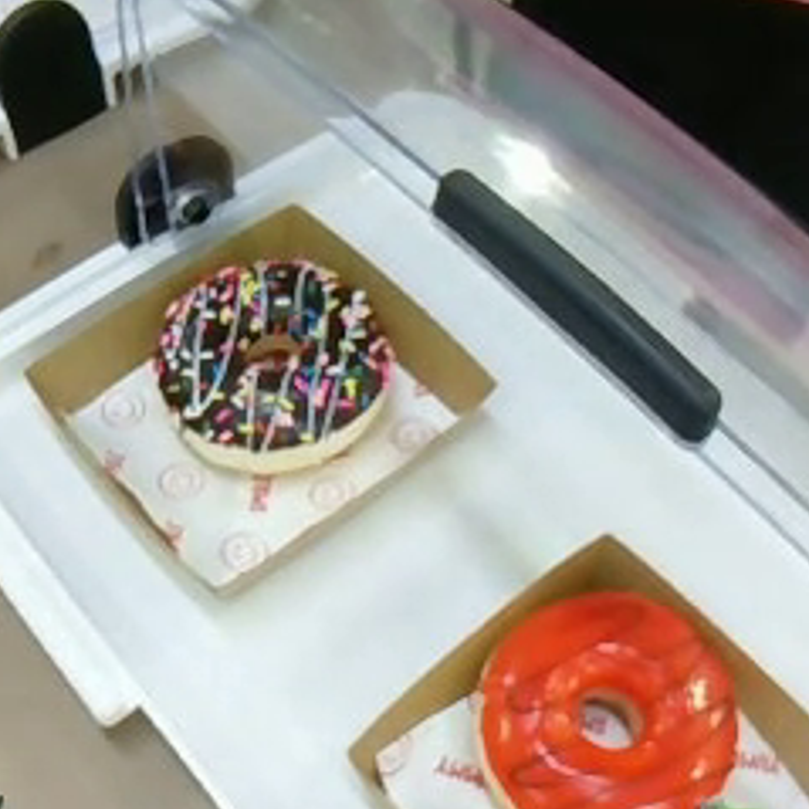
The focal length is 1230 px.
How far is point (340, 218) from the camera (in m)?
0.544
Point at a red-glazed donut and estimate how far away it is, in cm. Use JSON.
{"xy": [627, 654], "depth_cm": 40.8}
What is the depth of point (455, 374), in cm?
48.7
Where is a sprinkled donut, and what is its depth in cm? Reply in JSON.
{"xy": [272, 353], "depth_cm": 47.7}
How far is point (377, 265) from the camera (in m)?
0.535
